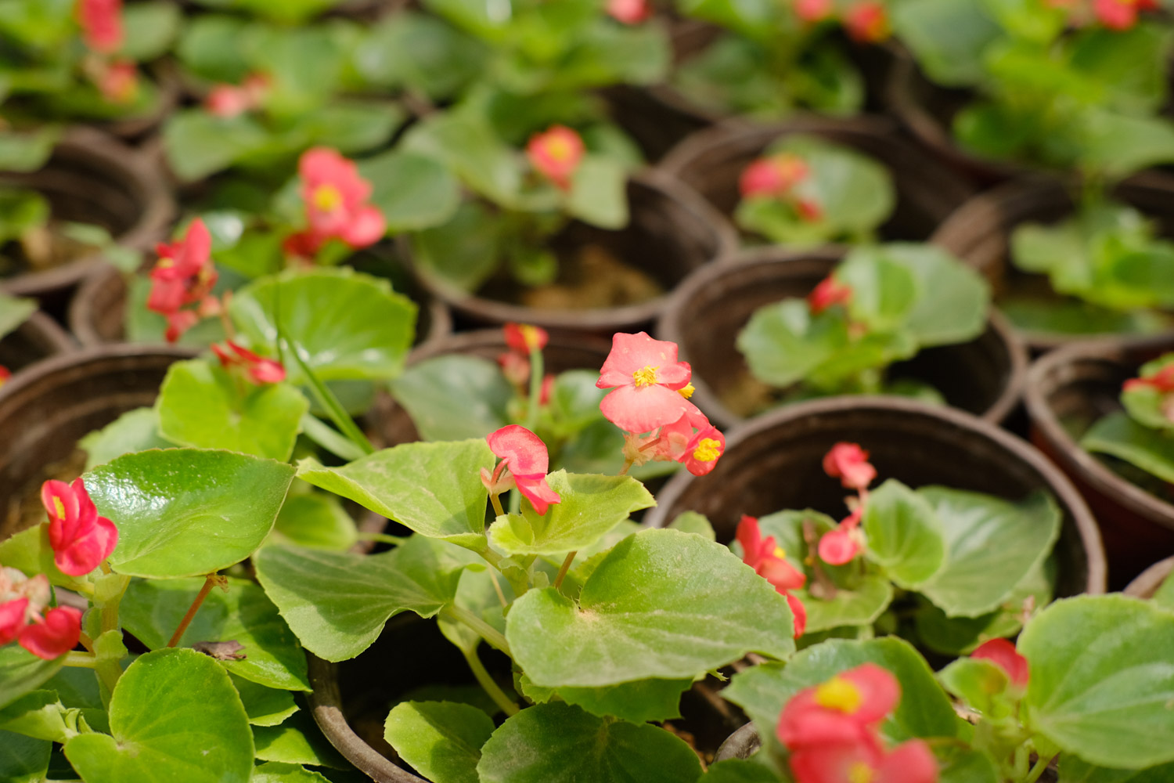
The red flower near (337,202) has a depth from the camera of 43.6 centimetres.
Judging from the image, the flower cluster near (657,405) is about 3.5 centimetres long.
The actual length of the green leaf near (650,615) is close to 5.6 centimetres.
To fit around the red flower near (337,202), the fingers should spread 2.8 centimetres.
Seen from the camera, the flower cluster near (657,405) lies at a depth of 30.9 centimetres.
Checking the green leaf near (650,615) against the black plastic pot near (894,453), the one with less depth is the green leaf.
